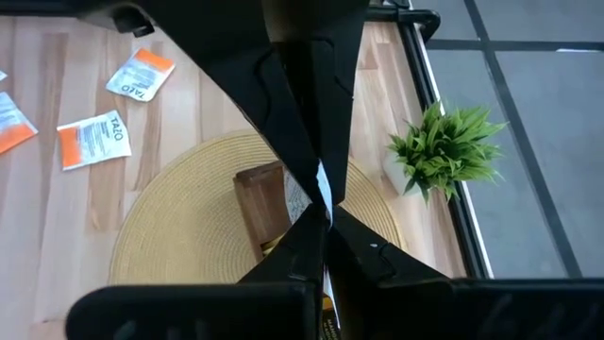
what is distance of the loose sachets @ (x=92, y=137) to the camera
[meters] 0.406 m
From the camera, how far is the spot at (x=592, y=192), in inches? 61.4 in
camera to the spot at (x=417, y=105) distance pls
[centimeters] 50.9 cm
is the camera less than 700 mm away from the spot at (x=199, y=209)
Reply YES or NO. YES
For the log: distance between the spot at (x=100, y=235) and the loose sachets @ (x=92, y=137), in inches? 5.2 in
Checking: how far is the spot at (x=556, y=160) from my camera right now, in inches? 62.5 in
